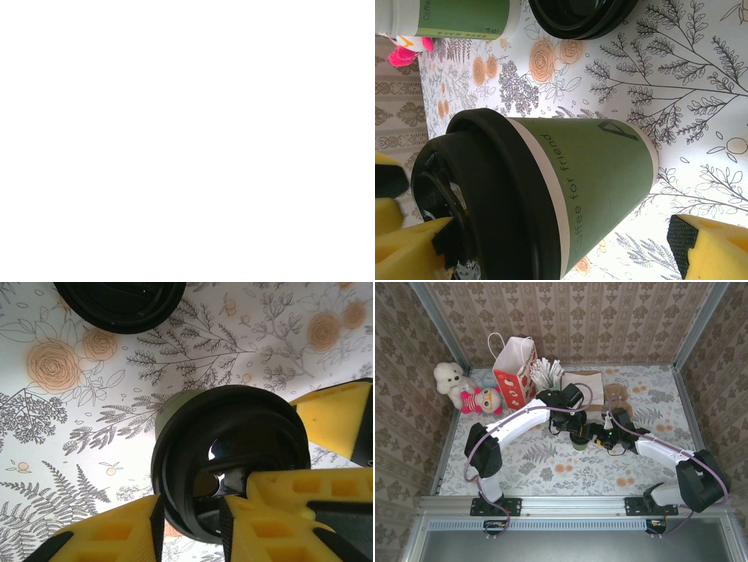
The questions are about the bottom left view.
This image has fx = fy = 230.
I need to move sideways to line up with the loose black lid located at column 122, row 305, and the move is 5 cm to the left.
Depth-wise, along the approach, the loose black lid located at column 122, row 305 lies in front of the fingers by 12 cm.
